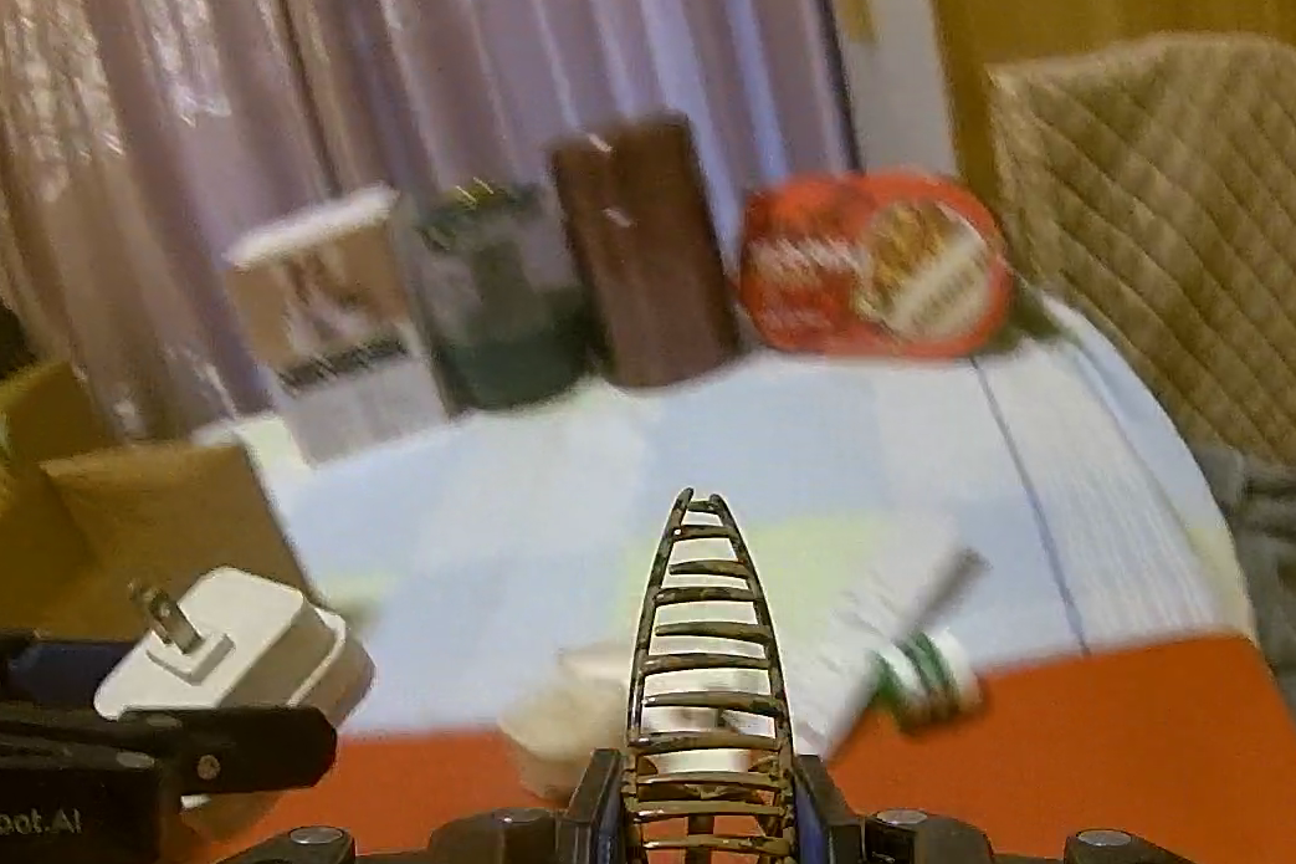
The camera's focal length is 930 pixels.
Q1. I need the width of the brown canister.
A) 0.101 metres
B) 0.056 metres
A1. A) 0.101 metres

